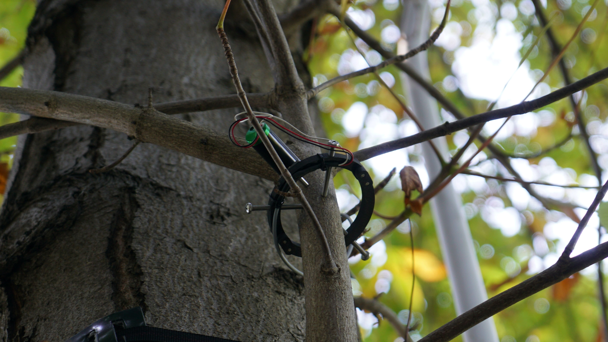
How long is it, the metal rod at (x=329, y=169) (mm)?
45 millimetres
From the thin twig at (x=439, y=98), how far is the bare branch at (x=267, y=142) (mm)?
504 millimetres
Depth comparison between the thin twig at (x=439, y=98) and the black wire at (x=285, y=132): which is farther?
the thin twig
